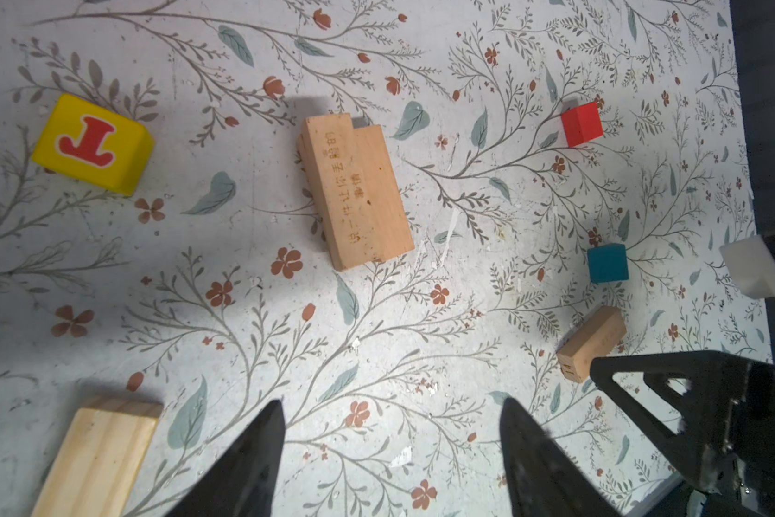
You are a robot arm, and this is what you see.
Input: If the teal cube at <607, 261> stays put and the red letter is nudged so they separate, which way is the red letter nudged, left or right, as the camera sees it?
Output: left
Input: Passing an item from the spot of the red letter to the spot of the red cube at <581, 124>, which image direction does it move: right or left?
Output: right
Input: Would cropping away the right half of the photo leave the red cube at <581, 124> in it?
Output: no
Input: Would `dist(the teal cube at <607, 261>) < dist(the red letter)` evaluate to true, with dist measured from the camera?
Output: no
